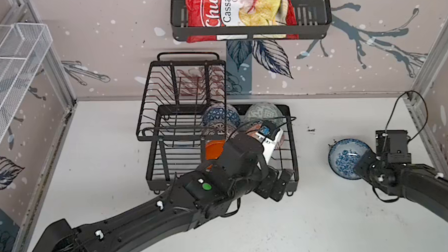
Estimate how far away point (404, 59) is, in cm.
119.3
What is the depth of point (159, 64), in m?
0.999
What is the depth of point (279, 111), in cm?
109.0
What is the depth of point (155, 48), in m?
1.149
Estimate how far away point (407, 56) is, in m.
1.183
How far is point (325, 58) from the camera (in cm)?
119.6
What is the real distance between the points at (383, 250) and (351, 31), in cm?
64.0
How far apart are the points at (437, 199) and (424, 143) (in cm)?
62.1
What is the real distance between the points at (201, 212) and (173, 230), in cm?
5.0
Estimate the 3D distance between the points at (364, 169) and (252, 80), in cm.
52.1
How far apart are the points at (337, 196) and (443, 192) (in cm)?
43.0
